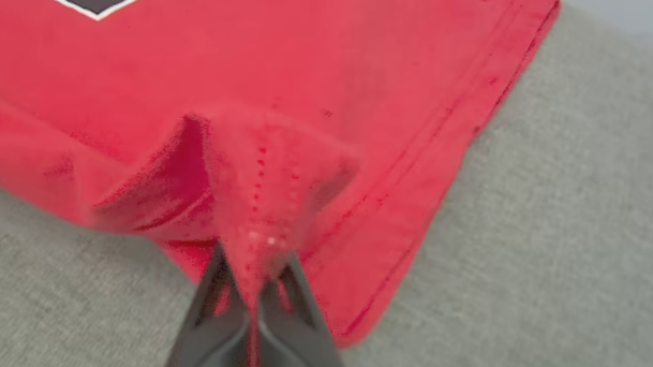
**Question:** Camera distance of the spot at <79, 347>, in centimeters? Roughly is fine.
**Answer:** 14

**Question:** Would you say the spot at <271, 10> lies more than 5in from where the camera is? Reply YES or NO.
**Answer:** YES.

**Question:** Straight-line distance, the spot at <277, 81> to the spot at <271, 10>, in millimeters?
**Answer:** 40

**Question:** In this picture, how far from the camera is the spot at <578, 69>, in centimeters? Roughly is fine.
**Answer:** 26

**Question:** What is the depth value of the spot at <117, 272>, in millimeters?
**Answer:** 151

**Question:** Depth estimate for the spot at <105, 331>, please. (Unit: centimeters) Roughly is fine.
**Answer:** 14

